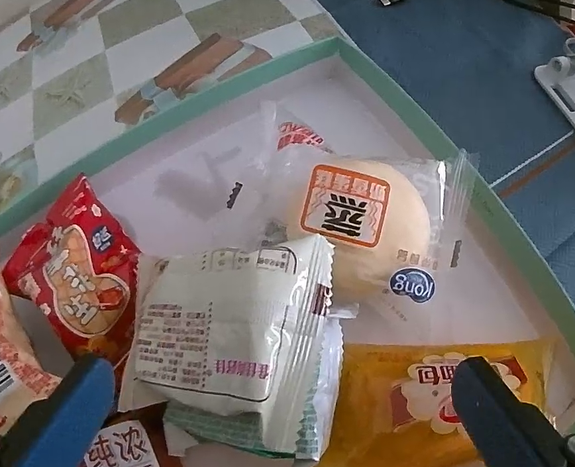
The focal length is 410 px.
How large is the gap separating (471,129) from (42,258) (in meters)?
0.233

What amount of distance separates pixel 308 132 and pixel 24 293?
0.141 meters

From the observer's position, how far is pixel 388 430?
11.6 centimetres

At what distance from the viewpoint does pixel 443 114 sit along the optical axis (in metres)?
0.219

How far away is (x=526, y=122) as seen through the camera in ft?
0.702

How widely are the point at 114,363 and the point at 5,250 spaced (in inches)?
4.37

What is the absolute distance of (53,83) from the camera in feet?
0.846

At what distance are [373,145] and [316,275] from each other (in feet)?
0.357

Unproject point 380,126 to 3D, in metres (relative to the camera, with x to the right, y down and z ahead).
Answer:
(0.050, -0.057, 0.209)

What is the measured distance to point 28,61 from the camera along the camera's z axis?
0.276 m

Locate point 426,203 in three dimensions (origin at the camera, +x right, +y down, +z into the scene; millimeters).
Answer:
(53, -12, 148)

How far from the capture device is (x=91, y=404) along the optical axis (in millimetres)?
86

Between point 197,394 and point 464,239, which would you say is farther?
point 464,239

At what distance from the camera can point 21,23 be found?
298mm

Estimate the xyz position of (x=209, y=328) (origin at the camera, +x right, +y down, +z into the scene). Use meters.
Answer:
(-0.024, 0.029, 0.120)

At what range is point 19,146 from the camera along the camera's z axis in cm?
23.6

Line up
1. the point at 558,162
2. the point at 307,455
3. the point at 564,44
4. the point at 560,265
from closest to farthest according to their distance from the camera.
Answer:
the point at 307,455
the point at 560,265
the point at 558,162
the point at 564,44

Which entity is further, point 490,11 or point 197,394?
point 490,11

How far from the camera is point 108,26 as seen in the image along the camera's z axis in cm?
27.8

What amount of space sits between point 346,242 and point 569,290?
5.18 inches

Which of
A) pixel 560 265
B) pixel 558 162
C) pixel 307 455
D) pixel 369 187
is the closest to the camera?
pixel 307 455

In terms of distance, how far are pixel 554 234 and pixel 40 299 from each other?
0.821ft

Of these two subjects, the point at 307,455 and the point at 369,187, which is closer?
the point at 307,455
